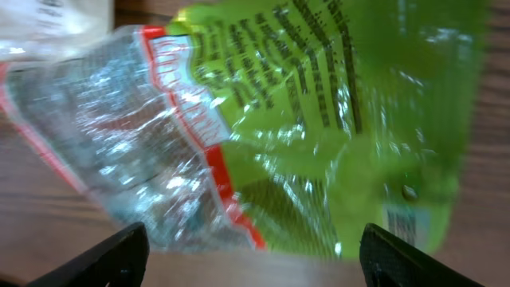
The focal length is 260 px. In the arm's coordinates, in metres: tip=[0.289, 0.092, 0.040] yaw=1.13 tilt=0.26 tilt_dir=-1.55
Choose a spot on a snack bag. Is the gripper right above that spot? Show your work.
Snack bag: pixel (282, 107)
Going straight down, the gripper lands at: (274, 162)
Error right in the picture ≈ 0.002 m
Error up in the picture ≈ 0.033 m
Picture right, in the arm's axes = (cos(yaw), sin(yaw)) = (cos(1.13), sin(1.13)) = (0.427, 0.904)
Picture up, in the arm's axes = (-sin(yaw), cos(yaw)) = (-0.904, 0.427)
Move = error right × picture right + error up × picture up = 0.002 × (0.427, 0.904) + 0.033 × (-0.904, 0.427) = (-0.029, 0.016) m
New position = tip + move = (0.289, 0.092) + (-0.029, 0.016) = (0.260, 0.108) m
Distance to move = √((-0.029)² + 0.016²) = 0.033 m
Lined up (within 0.02 m)? 0.033 ≥ 0.02, so no
